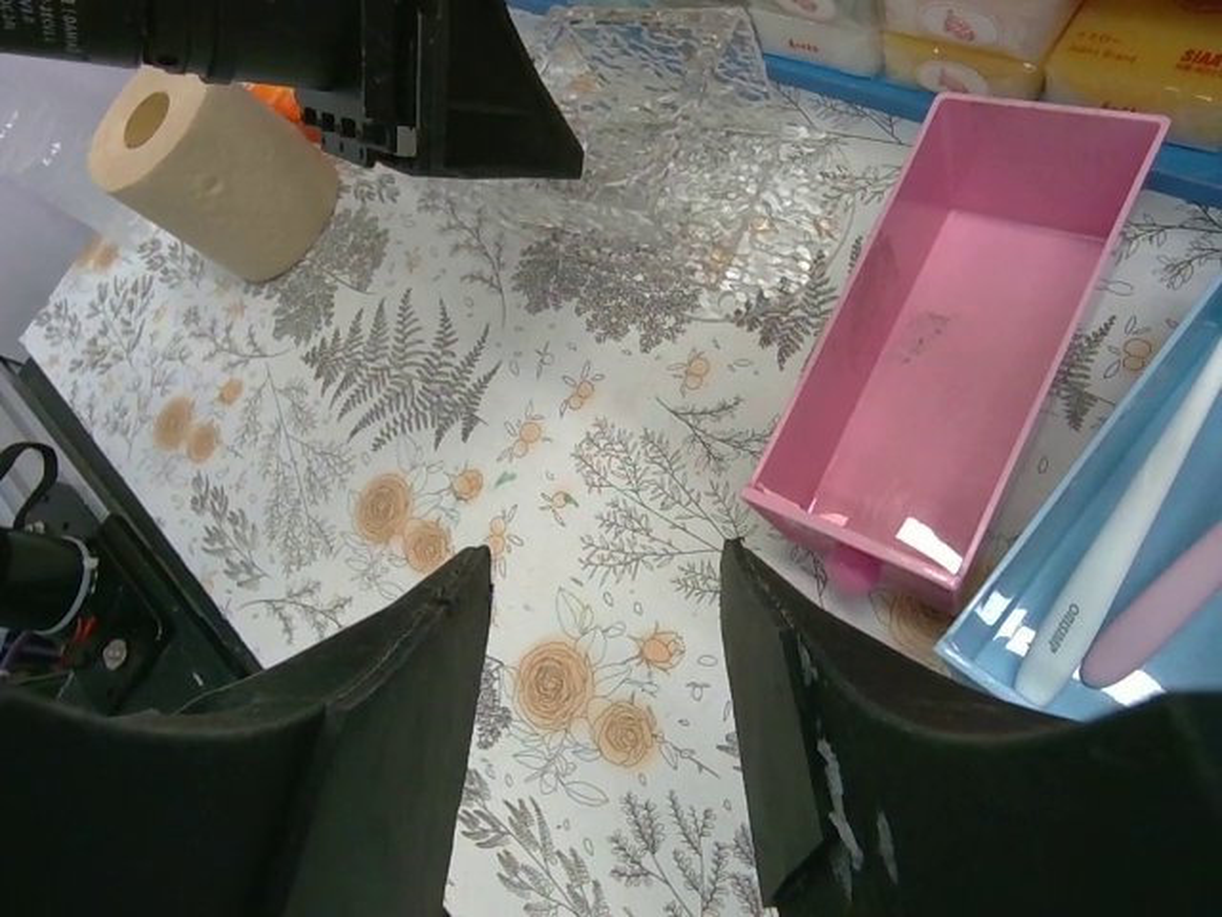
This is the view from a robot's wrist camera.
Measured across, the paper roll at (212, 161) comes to 99 mm.
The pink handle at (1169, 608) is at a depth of 237 mm.
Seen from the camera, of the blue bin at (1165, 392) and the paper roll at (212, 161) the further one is the paper roll.
